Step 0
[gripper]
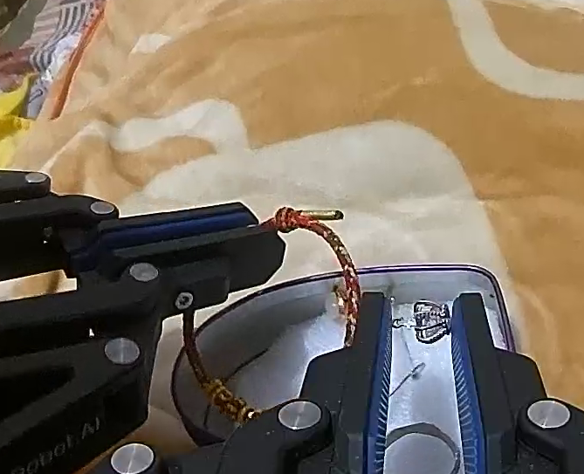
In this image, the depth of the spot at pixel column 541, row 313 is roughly 16.5 centimetres.
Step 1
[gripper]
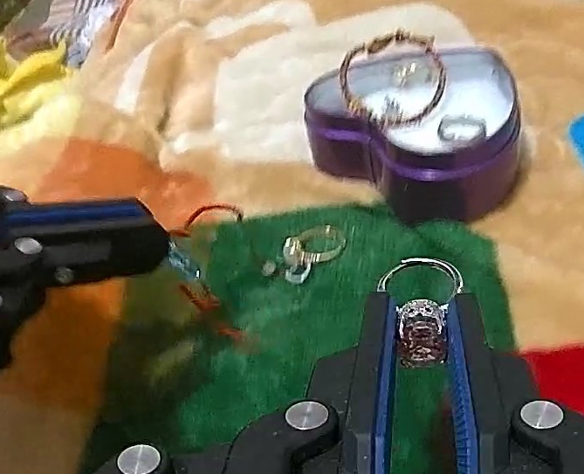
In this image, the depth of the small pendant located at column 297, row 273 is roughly 21.3 centimetres.
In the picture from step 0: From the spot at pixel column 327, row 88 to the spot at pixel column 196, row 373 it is 15.2 centimetres.
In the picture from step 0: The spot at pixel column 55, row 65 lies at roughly 64.9 centimetres from the camera.
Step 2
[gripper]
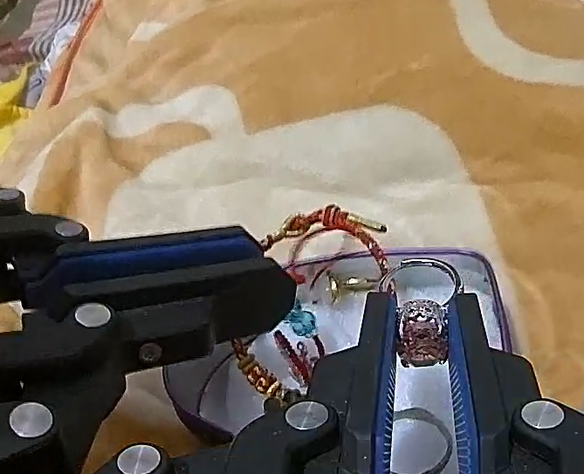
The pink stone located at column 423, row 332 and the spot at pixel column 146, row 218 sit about 16.0 centimetres from each other.
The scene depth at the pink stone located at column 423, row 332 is 11.8 centimetres.
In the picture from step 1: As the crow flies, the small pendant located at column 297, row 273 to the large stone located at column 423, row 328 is 9.7 centimetres.
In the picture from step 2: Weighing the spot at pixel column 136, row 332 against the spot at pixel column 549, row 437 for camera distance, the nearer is the spot at pixel column 549, row 437.
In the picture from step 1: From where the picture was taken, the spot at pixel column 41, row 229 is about 14.8 centimetres away.
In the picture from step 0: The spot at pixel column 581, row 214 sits 17.8 centimetres from the camera.
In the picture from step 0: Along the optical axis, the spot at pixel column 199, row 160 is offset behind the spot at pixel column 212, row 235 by 11.8 centimetres.
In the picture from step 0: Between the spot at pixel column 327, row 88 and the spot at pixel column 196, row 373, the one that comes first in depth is the spot at pixel column 196, row 373.
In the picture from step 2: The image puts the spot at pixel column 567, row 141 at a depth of 19.7 centimetres.
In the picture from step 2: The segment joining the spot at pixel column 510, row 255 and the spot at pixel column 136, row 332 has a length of 13.1 centimetres.
